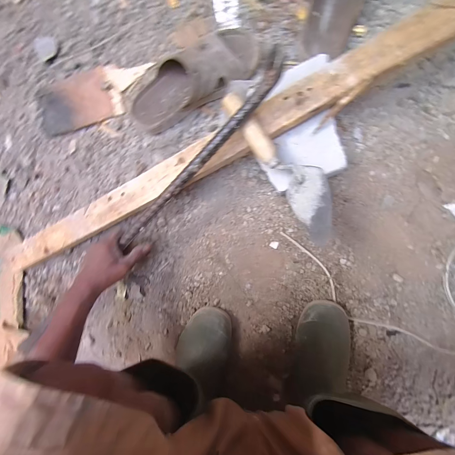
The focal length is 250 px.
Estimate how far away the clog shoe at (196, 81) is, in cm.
48.8
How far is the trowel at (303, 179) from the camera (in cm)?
40.9
